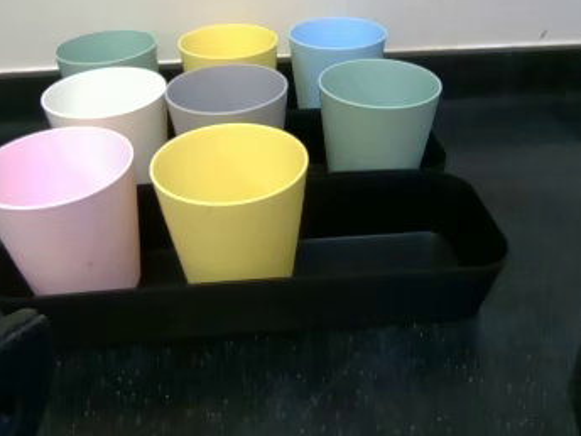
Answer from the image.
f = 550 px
Of the pair the yellow cup at <230, 168> and the white cup at <110, 98>, the one farther out is the white cup.
Between the pale pink cup at <53, 183> and the tray at <402, 242>, the more distant from the lens is the tray.
The real-world distance between the tray at <402, 242> and the pale pink cup at <53, 183> is approximately 21 centimeters.
The true width of the yellow cup at <230, 168> is 7 centimeters.
From the white cup at <110, 98> to the yellow cup at <230, 168> it is 12 centimeters.
